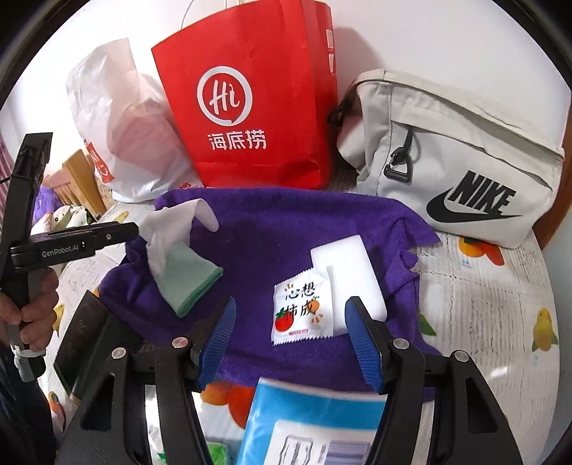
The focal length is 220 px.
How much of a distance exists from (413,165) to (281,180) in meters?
0.172

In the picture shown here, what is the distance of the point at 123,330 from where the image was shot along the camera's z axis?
163mm

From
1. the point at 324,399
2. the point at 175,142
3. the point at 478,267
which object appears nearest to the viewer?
the point at 324,399

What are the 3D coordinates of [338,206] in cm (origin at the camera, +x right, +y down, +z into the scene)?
(5.6, -4.4, 25.5)

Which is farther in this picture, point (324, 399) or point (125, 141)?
point (125, 141)

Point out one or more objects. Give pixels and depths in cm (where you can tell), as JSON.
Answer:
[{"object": "beige Nike pouch", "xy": [457, 161], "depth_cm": 17.1}, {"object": "white plastic bag", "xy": [125, 125], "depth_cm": 23.8}, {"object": "white sponge block", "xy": [352, 279], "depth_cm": 17.2}, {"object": "red paper bag", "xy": [250, 100], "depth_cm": 21.6}, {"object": "fruit-printed tablecloth", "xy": [500, 304]}, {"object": "purple towel", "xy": [271, 229], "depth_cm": 27.1}]

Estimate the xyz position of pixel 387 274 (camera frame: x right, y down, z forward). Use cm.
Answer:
(8.8, 2.8, 18.5)

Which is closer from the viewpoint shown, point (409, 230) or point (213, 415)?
point (213, 415)

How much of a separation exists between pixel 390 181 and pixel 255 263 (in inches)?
7.11

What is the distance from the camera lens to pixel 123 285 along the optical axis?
0.218 metres

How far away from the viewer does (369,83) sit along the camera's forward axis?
18.2 cm

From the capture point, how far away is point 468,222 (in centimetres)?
20.1

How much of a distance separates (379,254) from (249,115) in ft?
0.721

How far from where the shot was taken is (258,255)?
250 millimetres

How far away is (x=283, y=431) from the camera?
0.301ft

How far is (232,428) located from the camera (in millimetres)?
135

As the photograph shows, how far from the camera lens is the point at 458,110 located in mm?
148

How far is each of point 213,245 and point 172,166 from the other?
19.1 centimetres
